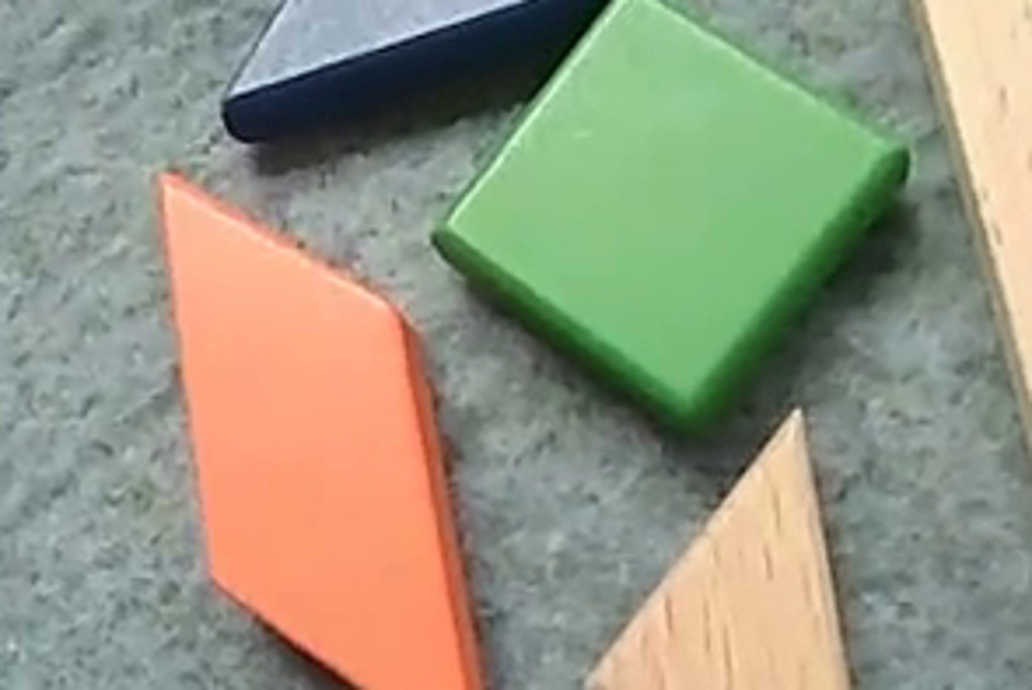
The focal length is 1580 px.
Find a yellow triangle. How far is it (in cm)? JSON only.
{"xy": [729, 670], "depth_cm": 15.0}
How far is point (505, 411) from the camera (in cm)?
17.0
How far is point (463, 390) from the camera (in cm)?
17.2
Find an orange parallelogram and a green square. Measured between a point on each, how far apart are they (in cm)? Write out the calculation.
Orange parallelogram: pixel (334, 541), depth ≈ 16.1 cm
Green square: pixel (673, 197), depth ≈ 16.0 cm
Difference in the image plane ≈ 4.9 cm
Depth difference = 16.1 − 16.0 = 0.1 cm
Straight-line distance = √(difference in the image plane² + depth difference²) = √(4.9² + 0.1²) = 4.9 cm
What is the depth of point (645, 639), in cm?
15.2
